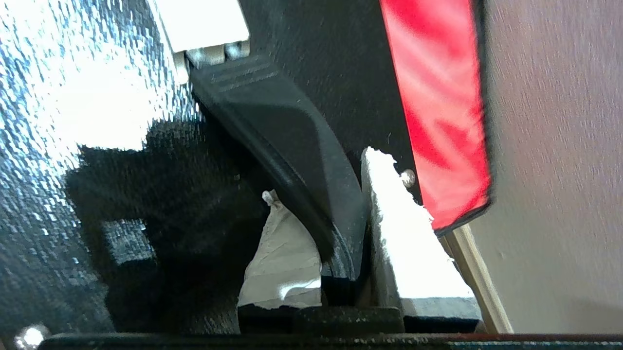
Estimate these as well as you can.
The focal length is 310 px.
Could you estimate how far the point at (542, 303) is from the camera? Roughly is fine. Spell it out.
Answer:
sixteen inches
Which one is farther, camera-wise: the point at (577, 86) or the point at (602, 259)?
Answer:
the point at (602, 259)
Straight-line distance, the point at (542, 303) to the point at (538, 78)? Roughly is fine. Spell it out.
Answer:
twelve inches
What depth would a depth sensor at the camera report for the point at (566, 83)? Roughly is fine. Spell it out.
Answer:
ten inches
